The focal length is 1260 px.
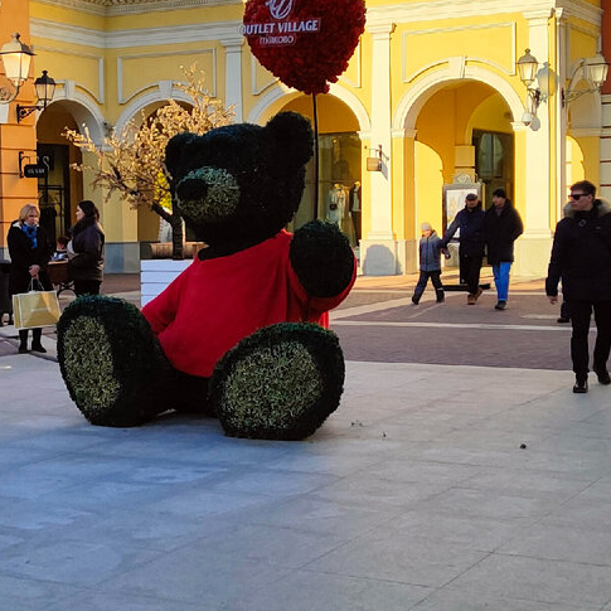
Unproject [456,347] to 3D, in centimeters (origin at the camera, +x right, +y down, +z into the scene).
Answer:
(165, 46, 1402)

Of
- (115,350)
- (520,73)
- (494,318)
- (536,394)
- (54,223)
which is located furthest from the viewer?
(54,223)

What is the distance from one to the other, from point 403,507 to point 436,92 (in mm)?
22515

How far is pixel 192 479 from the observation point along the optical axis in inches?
284

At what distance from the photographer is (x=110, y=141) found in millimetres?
28655

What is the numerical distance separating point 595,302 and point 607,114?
18350mm

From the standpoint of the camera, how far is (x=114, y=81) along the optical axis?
30573 mm

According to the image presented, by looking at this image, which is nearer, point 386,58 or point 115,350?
point 115,350

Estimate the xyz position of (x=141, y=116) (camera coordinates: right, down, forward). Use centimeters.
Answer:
(-399, -460, 3039)

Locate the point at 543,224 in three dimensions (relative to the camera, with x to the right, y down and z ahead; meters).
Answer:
(4.71, -1.61, 25.44)

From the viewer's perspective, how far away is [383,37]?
88.0ft

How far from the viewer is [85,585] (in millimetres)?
5189

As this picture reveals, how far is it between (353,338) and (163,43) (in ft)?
54.4

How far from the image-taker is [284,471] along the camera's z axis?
24.4 ft

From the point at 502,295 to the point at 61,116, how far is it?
53.5ft

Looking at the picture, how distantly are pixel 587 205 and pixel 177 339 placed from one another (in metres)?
3.94

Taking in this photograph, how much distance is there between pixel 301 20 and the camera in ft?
29.1

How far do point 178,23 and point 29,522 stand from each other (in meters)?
24.8

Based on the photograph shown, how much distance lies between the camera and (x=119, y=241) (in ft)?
101

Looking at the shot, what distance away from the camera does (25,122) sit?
25480mm

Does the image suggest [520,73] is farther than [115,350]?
Yes

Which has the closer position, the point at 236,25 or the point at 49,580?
the point at 49,580

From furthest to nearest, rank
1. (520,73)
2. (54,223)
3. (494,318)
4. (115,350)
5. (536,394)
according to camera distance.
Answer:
(54,223), (520,73), (494,318), (536,394), (115,350)
